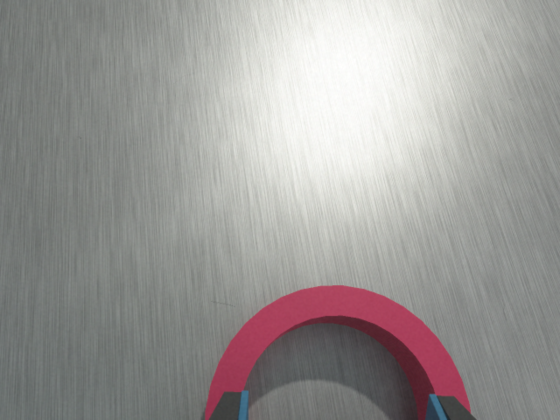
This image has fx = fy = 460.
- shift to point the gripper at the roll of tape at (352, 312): Right 10 millimetres and up 13 millimetres
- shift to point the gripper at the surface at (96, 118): Left 113 millimetres and up 80 millimetres
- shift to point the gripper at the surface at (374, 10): Right 37 millimetres and up 136 millimetres
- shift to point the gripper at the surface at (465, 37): Right 90 millimetres and up 121 millimetres
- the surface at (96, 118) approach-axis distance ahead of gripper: 112 millimetres
